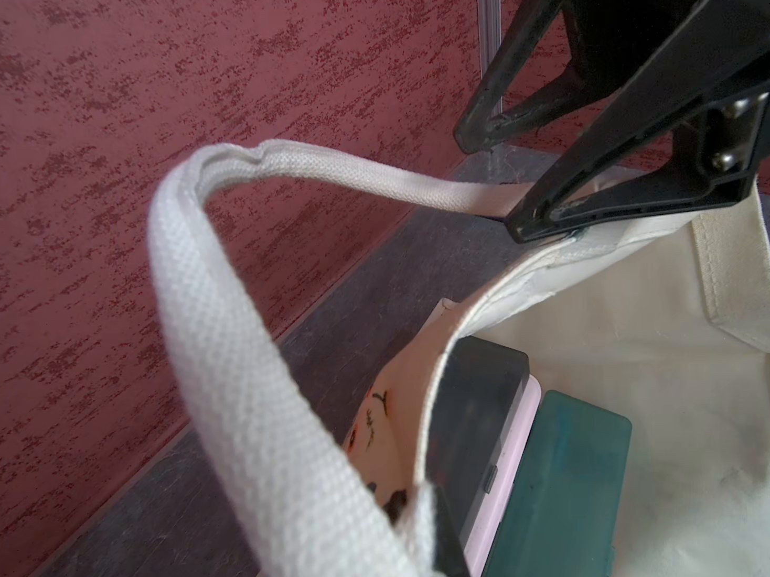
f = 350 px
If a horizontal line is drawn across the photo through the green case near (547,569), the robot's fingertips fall above it.
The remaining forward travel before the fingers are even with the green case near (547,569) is 74mm.
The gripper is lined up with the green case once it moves 88mm to the right and 165mm down.
